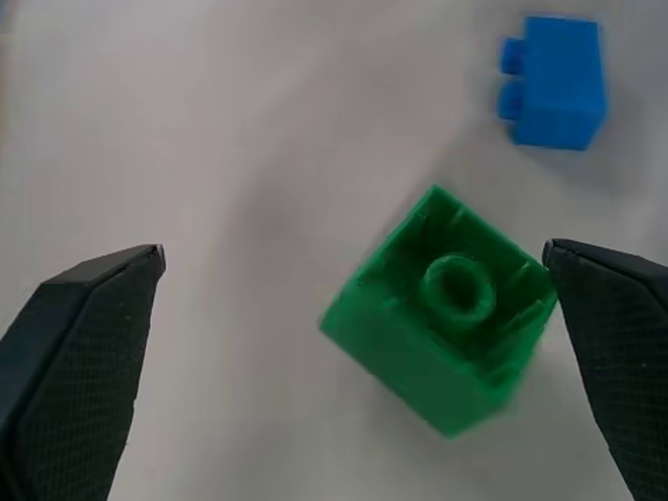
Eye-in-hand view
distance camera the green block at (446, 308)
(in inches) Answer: Roughly 4.2 in.
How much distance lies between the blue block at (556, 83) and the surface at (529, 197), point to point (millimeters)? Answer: That's roughly 29 mm.
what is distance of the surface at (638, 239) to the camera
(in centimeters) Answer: Around 12.6 cm.
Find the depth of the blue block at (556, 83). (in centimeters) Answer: Approximately 13.2 cm.
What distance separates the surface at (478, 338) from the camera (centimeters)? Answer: 10.9 cm or so.
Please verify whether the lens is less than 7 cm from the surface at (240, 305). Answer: no
